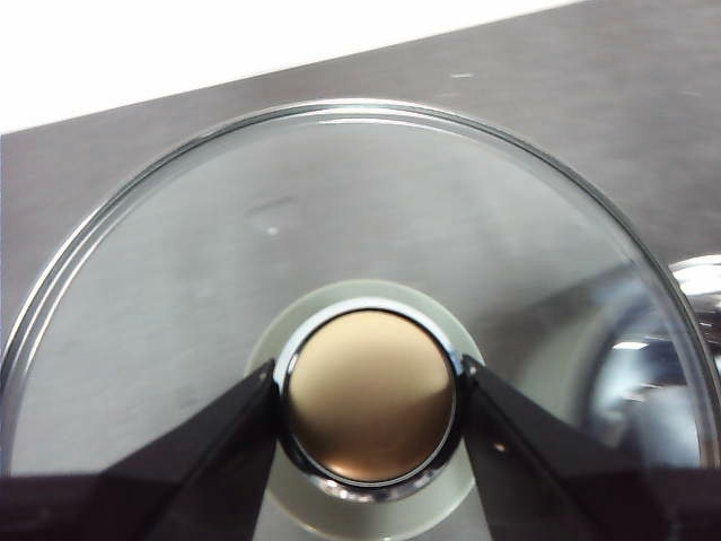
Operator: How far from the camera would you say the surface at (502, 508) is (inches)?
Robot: It's about 4 inches away.
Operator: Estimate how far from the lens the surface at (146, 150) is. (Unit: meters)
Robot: Looks like 0.49 meters.
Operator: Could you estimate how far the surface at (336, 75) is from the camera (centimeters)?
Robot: Looks like 52 centimeters.
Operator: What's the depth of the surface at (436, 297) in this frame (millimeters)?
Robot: The camera is 433 millimeters from the surface at (436, 297).
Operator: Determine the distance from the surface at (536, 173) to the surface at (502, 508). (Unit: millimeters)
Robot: The distance is about 135 millimeters.
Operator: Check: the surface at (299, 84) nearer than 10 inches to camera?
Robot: Nope.
